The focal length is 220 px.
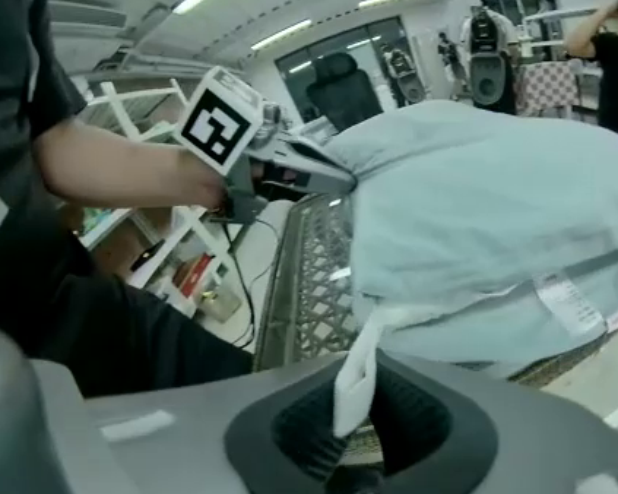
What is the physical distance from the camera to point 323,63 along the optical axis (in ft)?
3.813

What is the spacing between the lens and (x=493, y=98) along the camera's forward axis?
1.271 m

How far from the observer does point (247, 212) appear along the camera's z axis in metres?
0.269

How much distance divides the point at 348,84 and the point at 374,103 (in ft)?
0.737

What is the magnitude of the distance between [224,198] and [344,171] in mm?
140

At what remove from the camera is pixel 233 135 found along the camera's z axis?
186 millimetres

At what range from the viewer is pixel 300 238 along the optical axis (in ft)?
1.752

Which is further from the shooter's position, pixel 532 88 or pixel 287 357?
pixel 532 88

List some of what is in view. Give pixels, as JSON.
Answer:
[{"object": "narrow white strip", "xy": [361, 366]}, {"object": "sewn label", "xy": [570, 301]}]

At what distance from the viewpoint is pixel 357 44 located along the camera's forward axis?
4321 mm

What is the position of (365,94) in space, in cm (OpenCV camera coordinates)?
(33.8, -104.5, 128.1)

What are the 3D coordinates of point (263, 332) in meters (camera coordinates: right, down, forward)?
(-0.075, 0.135, 0.347)

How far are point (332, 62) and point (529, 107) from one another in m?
1.832

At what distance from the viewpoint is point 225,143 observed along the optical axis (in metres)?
0.191

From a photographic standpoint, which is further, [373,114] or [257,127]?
[373,114]

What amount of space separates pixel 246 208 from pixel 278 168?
0.067 meters

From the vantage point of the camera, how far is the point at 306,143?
0.860ft

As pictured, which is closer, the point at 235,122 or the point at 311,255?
the point at 235,122
